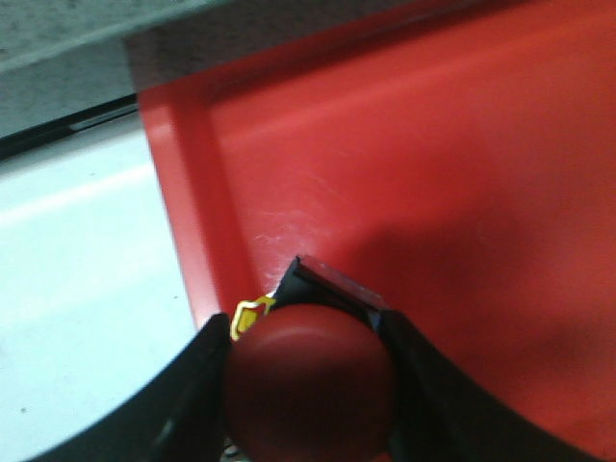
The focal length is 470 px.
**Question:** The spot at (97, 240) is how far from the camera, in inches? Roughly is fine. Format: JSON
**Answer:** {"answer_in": 9}

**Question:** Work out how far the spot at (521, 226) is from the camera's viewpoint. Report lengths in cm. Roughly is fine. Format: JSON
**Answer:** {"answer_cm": 22}

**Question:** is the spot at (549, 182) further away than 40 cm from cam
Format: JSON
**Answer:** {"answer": false}

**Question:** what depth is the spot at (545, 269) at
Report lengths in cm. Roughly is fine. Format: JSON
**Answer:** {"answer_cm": 22}

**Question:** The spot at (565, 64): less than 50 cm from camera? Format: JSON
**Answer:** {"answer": true}

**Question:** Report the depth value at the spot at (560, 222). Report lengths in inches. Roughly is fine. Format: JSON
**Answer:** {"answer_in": 9}

